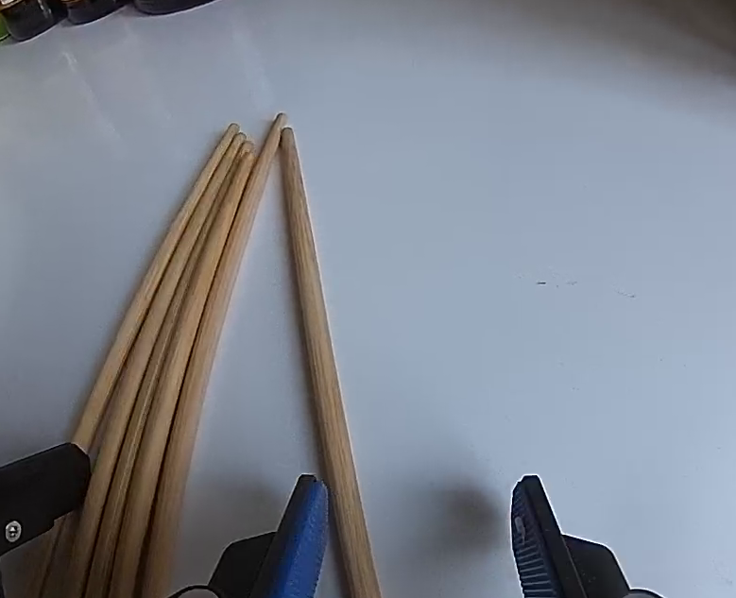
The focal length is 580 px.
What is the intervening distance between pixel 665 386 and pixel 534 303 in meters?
0.04

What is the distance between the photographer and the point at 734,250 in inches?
6.11

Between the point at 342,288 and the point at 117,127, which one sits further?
the point at 117,127

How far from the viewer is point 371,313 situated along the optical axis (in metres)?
0.16

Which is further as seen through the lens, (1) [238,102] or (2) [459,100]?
(1) [238,102]

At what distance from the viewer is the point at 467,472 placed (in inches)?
5.19

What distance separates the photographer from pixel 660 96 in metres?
0.20

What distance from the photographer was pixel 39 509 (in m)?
0.12

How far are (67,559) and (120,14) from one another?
35.9cm

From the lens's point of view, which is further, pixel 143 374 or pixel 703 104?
pixel 703 104

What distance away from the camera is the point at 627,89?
0.21m

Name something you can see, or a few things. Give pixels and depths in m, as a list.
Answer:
- lone chopstick (340, 435): 0.141 m
- white counter (604, 284): 0.155 m

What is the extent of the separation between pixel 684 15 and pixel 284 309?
248 millimetres

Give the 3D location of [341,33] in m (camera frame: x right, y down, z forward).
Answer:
(-0.015, -0.129, 0.260)

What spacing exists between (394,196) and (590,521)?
4.60 inches

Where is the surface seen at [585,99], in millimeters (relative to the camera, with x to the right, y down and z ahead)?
(82, -79, 206)

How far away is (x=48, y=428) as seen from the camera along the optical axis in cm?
16.0

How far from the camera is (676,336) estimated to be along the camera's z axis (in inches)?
5.60
